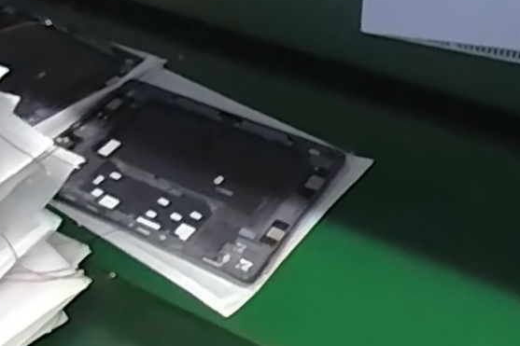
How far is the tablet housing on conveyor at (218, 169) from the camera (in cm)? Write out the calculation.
Opposite edges: (74, 125), (300, 219)
True size ≈ 22.1 cm
Apparent size = √((300 − 74)² + (219 − 125)²) = 245 px
Focal length ≈ 660 px
Distance = focal length × true size ÷ apparent size = 660 × 22.1 ÷ 245 = 59.5 cm
